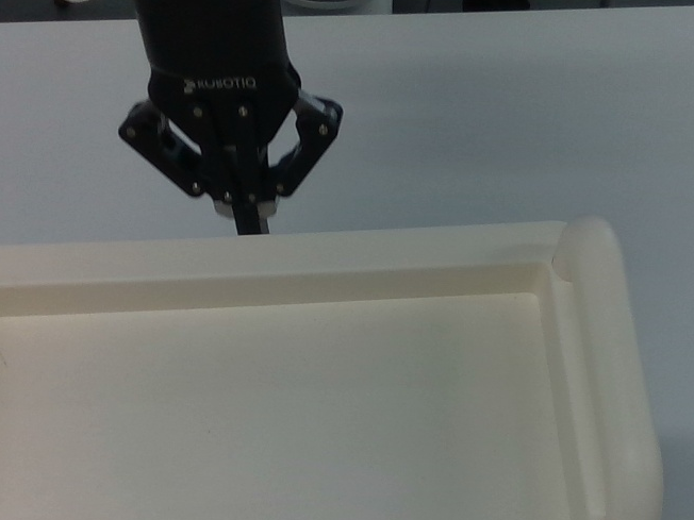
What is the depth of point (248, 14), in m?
0.473
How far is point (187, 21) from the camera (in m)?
0.466
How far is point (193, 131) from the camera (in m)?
0.526
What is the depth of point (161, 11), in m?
0.465
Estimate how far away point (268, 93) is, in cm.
51.6
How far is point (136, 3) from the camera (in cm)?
47.8
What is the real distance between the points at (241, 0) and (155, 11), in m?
0.043
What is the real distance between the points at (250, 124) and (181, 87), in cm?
4.2
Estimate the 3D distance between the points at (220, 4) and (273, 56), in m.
0.043
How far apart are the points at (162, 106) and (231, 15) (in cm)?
8.3
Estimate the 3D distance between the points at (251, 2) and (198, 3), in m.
0.027
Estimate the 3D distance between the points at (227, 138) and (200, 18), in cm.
8.4
